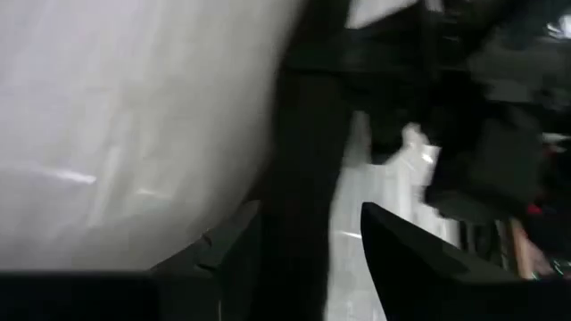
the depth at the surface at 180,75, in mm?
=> Maybe 126 mm.
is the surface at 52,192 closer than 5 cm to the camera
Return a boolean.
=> False
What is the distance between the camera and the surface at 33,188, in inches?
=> Somewhere near 3.3 in.
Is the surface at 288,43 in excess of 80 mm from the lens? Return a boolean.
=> True
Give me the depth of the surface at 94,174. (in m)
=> The depth is 0.096 m.
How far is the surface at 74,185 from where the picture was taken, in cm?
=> Around 9.2 cm.
